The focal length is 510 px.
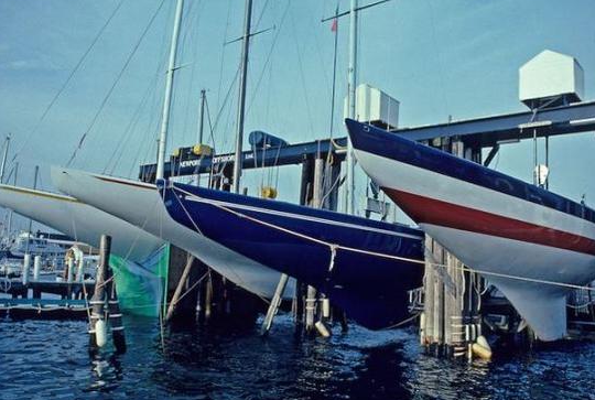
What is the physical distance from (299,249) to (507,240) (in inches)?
202

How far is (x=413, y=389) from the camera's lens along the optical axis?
1061 cm

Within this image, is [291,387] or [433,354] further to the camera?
[433,354]

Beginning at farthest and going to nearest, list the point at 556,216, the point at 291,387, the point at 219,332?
1. the point at 219,332
2. the point at 556,216
3. the point at 291,387

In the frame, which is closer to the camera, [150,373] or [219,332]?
[150,373]

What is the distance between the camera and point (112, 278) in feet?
38.6

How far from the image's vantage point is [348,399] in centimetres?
972

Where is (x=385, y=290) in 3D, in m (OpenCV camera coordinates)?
(2.66, 2.75, 15.54)

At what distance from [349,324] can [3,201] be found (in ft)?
47.2

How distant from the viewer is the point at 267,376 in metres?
11.4

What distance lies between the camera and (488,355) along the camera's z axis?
14.0 meters

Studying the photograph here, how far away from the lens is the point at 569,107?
14303mm

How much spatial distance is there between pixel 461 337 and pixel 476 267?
7.77 ft

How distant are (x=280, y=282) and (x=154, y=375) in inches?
257

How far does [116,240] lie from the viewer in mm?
20030

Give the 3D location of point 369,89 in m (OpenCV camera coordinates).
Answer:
(2.49, -3.81, 17.54)

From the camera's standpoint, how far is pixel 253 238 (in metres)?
13.0

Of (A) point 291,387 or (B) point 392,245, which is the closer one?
(A) point 291,387

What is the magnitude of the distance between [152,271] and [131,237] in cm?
173

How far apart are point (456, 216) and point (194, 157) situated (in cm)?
1480

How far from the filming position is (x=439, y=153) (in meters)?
11.4

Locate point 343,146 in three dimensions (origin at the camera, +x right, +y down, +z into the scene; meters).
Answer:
(1.72, -2.04, 19.15)

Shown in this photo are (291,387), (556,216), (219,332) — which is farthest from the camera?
(219,332)
